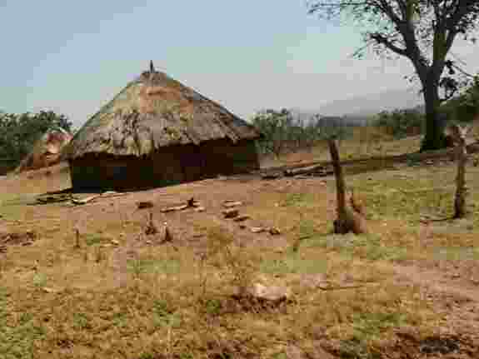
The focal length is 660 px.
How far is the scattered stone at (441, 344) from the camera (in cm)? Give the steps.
Edge pixels: (420, 344), (459, 344)
Real size ≈ 37.2 cm
Apparent size = 459 − 420 = 39 px
Distance = focal length × real size ÷ apparent size = 660 × 37.2 ÷ 39 = 629.5 cm
